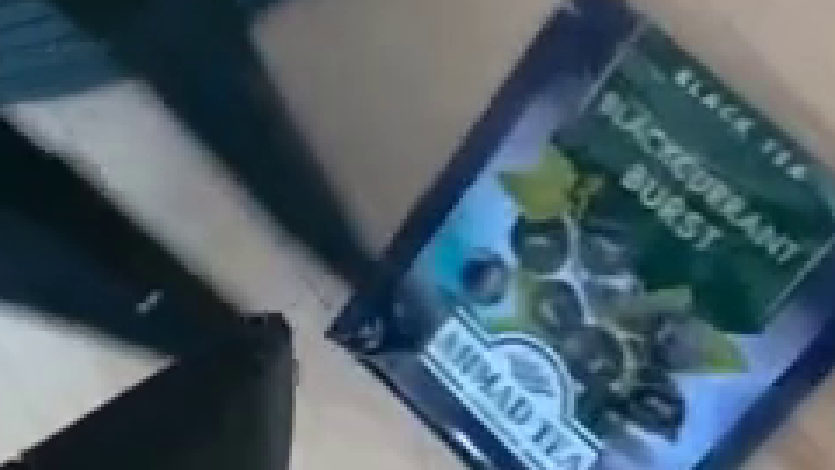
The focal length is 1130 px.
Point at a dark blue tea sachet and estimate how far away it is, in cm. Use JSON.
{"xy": [621, 276], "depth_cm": 15.8}
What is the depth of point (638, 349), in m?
0.158
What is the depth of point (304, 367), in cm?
18.6
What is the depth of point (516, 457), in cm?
16.7
